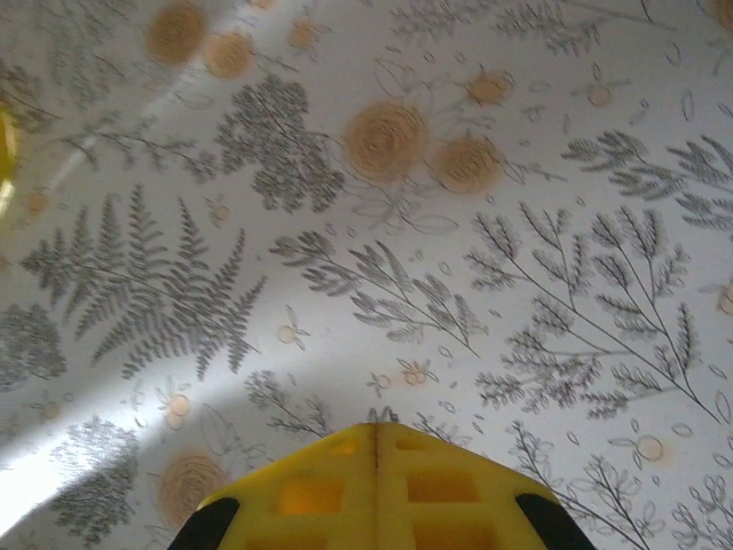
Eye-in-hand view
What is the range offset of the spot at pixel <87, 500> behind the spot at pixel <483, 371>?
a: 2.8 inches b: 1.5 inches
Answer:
b
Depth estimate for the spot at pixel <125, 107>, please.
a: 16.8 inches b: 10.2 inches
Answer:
b
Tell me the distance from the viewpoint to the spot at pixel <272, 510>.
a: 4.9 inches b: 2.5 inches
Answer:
b
